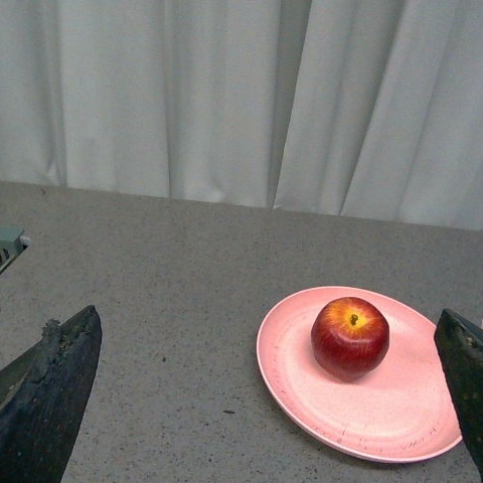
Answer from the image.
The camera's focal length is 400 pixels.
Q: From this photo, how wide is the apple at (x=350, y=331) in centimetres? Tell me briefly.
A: About 7.5 cm, judging by the image.
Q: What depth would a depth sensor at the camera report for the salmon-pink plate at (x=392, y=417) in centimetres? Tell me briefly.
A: It's about 39.5 cm away.
